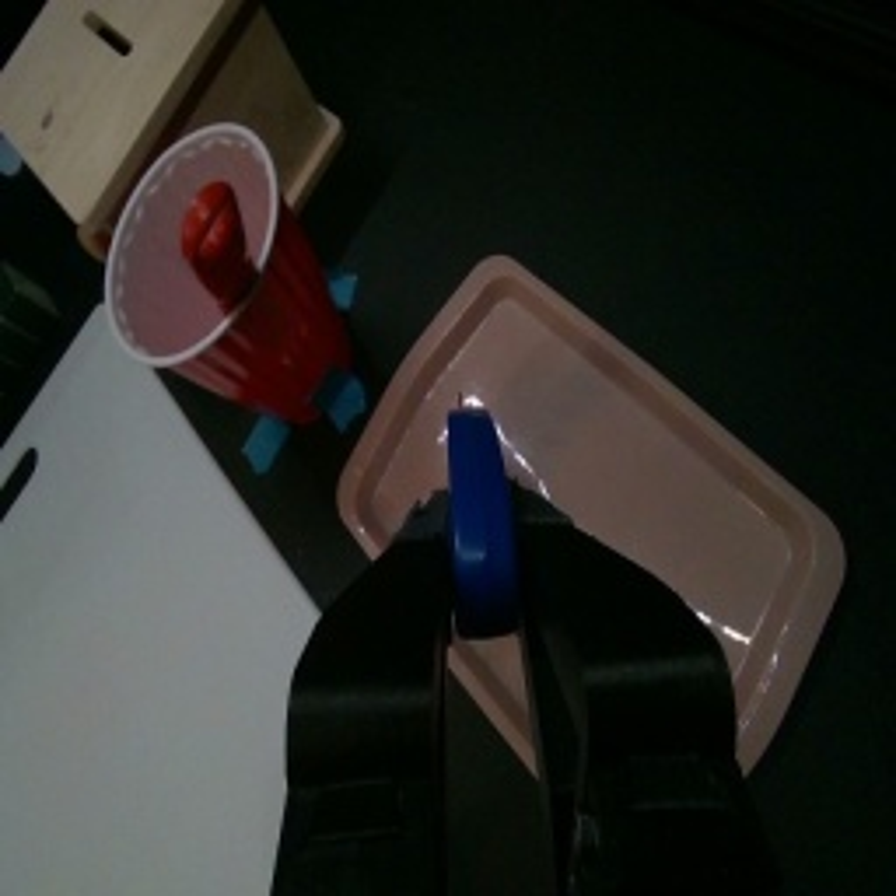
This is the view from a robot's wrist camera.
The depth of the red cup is 28.1 cm.
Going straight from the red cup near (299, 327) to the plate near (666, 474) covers 18.9 cm.
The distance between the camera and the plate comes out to 25.8 cm.
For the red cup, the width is 10.0 cm.
